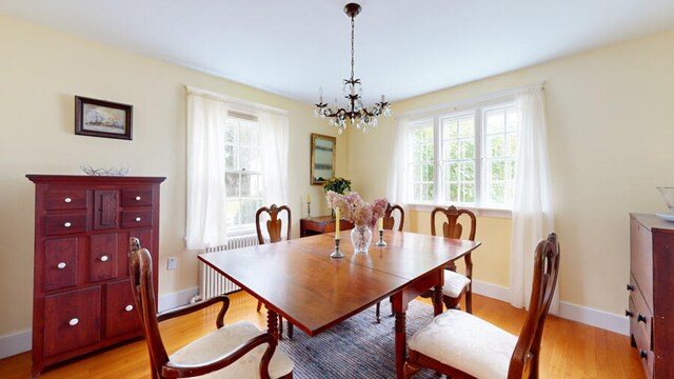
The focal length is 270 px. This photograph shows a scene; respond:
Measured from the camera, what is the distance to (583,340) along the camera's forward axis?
2174 millimetres

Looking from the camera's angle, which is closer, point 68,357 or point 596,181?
point 68,357

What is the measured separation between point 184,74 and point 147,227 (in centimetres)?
164

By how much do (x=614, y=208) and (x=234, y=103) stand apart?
3853 mm

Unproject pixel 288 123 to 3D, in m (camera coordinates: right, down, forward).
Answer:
(-0.66, -0.89, 3.60)

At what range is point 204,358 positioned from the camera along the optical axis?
4.00ft

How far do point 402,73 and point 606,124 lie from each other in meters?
1.87

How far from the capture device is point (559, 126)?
8.48ft

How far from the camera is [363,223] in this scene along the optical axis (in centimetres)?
184

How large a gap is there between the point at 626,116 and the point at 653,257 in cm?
142

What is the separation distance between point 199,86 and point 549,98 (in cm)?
358

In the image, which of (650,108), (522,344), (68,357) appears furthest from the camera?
(650,108)

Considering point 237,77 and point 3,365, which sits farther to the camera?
point 237,77

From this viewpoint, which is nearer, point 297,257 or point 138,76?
point 297,257

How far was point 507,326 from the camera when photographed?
7.82ft

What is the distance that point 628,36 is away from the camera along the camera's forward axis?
2.17m

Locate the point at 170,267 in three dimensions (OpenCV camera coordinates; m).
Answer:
(-1.68, 0.79, 2.70)

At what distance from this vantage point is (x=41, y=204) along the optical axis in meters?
1.74

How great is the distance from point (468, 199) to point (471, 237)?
0.94 m

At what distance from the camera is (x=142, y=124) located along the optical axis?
8.32 ft

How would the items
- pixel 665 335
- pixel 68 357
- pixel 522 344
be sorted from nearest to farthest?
pixel 522 344 < pixel 665 335 < pixel 68 357

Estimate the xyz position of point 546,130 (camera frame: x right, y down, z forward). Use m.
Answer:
(2.04, -0.58, 2.62)

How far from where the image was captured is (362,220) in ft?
5.98
